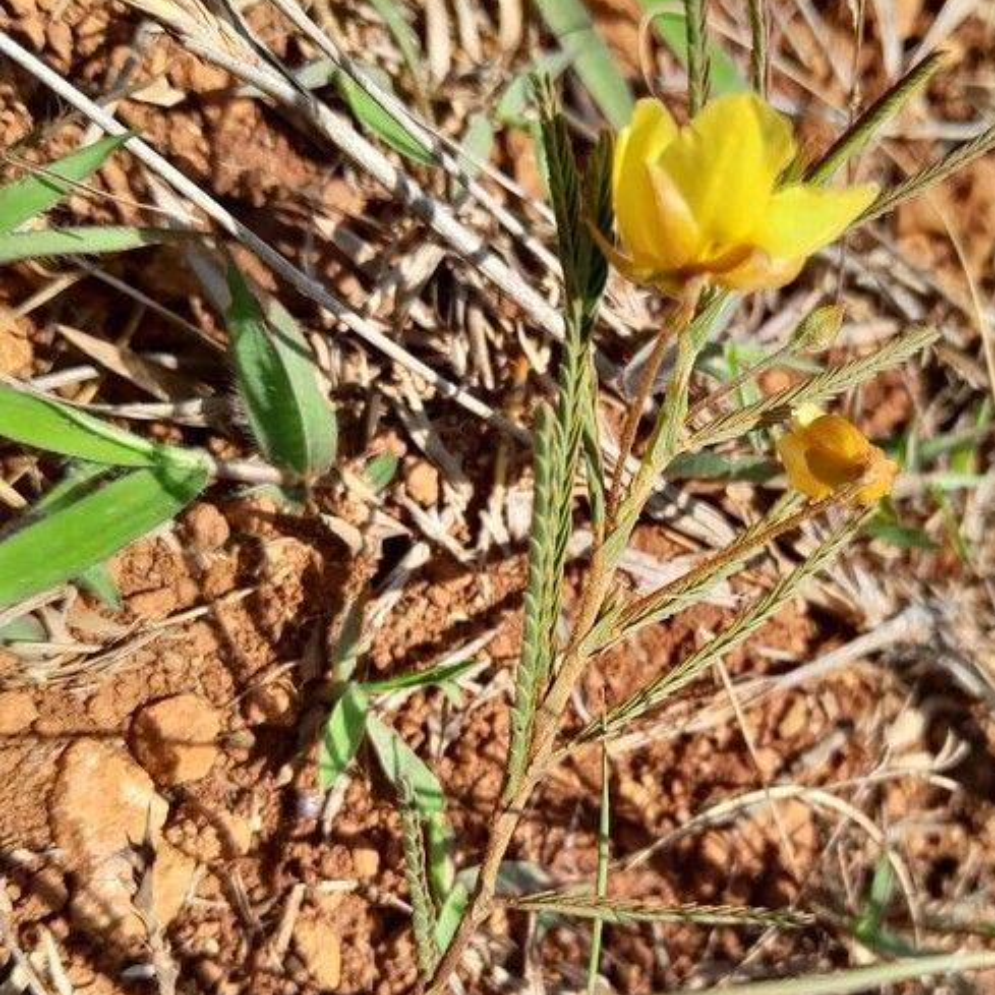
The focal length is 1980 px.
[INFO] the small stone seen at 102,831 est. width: 1.5 centimeters
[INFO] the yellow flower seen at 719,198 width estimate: 2.5 centimeters
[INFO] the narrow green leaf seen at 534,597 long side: 4.4 centimeters
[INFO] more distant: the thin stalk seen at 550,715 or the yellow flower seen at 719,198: The thin stalk
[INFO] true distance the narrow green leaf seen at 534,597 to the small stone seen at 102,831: 8.7 centimeters
